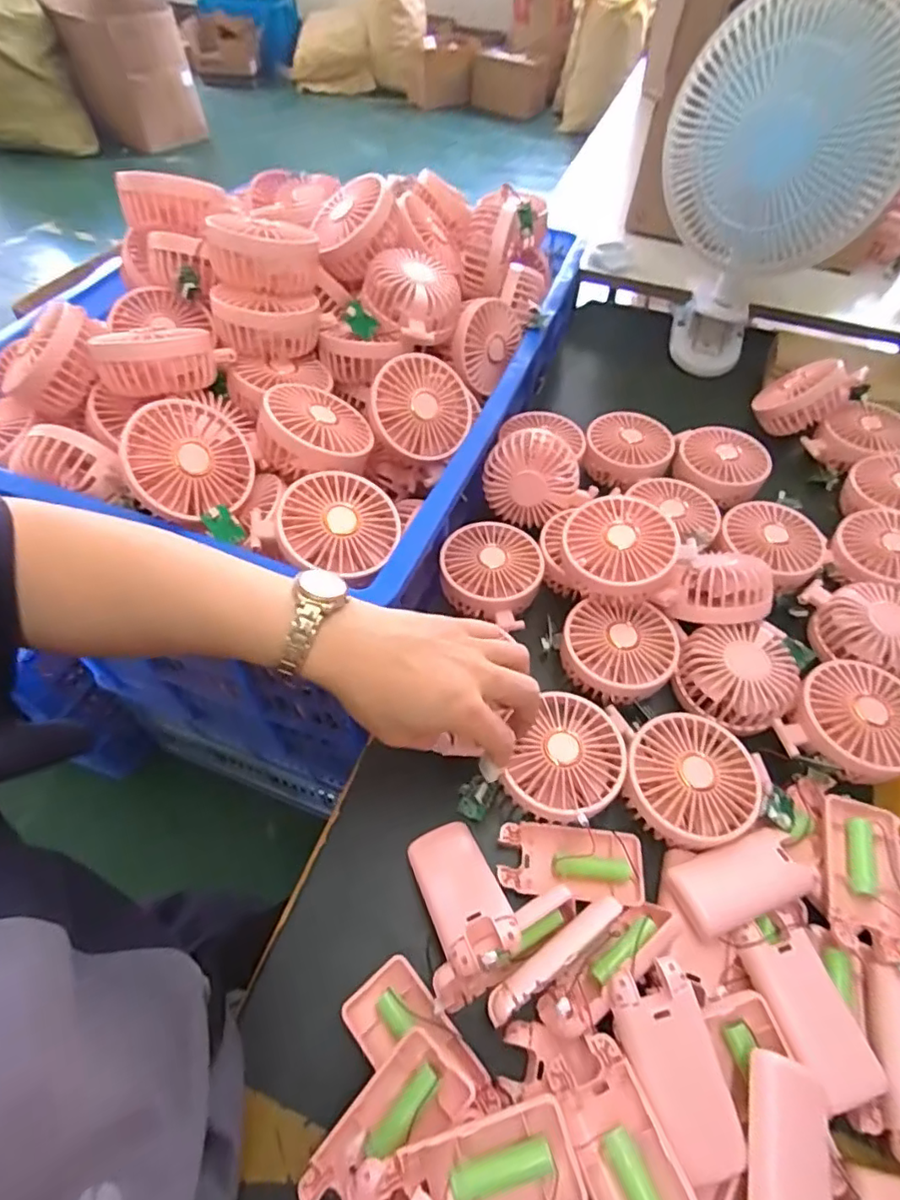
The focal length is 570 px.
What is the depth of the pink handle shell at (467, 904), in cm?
35.0
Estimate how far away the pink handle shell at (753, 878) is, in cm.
36.5
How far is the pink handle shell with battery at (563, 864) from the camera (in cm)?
39.2
